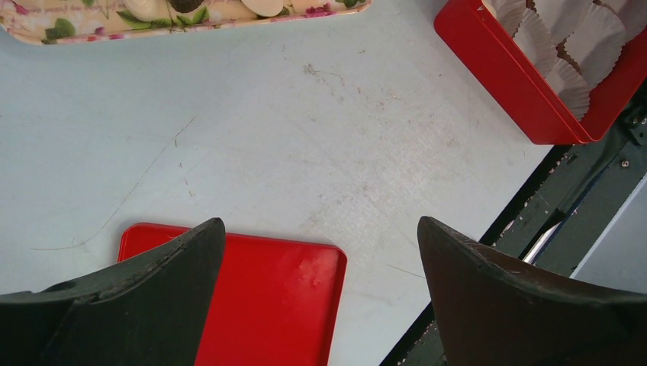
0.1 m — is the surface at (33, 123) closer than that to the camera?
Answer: no
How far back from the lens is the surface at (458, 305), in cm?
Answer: about 10.4 cm
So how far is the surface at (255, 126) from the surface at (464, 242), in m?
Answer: about 0.233 m
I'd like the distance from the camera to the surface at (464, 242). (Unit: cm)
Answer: about 10.8 cm
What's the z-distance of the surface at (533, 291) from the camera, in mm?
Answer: about 68 mm
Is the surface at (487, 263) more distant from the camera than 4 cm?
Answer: yes
